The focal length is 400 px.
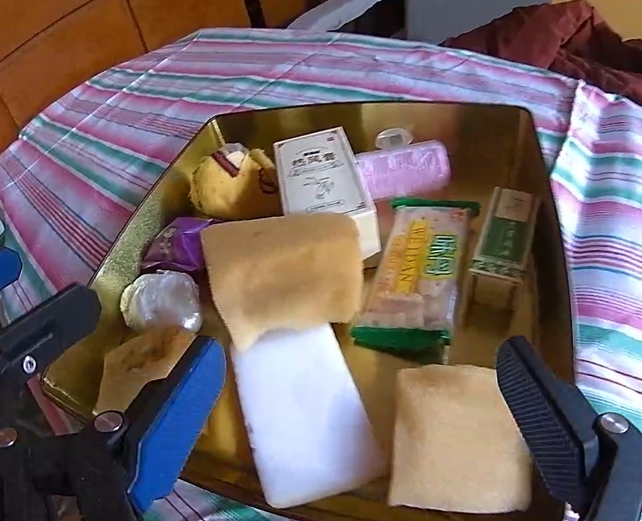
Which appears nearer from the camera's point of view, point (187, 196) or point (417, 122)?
point (417, 122)

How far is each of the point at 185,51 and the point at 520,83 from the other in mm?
594

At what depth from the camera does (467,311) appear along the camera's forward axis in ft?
0.737

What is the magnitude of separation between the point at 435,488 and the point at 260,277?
0.116 meters

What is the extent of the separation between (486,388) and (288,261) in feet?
0.341

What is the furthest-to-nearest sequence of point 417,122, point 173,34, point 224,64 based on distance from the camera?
1. point 173,34
2. point 224,64
3. point 417,122

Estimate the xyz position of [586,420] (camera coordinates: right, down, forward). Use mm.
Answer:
(55, 36, 67)

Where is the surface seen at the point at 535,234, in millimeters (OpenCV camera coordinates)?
(132, -14, 223)

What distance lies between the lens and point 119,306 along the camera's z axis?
26.1 cm

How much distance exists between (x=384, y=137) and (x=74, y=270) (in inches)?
12.07

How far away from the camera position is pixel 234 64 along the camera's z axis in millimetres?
551

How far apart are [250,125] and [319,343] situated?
0.217 metres

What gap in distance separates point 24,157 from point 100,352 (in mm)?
553

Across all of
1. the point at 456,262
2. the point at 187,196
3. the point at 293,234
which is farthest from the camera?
the point at 187,196

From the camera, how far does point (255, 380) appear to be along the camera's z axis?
19.9 centimetres

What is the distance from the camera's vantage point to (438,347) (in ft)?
0.706

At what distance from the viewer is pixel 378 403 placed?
204mm

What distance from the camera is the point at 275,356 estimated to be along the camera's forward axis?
0.206 m

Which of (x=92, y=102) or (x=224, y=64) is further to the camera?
(x=92, y=102)

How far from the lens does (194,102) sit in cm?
49.5

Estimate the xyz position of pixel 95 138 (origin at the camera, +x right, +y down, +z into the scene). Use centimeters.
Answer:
(-34.0, -17.3, 51.2)

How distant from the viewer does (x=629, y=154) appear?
26.8 cm

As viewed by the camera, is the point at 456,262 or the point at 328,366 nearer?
the point at 328,366
